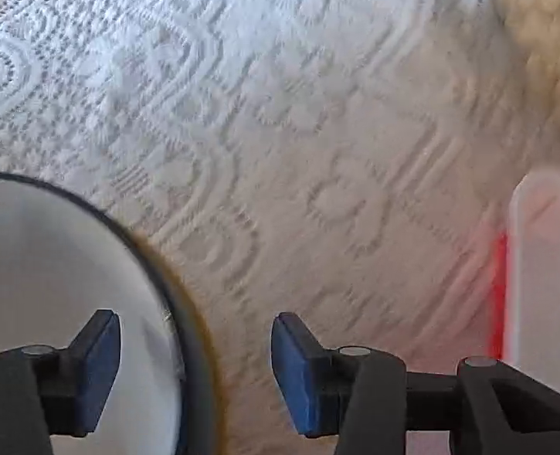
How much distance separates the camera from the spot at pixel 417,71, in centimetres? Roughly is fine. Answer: Its depth is about 30cm.
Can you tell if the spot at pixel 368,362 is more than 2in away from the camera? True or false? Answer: true
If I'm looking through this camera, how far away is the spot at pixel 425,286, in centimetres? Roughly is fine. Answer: It's 25cm away.
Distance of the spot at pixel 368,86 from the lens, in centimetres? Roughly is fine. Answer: About 29cm from the camera.
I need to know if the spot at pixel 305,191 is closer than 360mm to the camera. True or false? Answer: true
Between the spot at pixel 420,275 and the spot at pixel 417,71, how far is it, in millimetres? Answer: Just about 117mm.
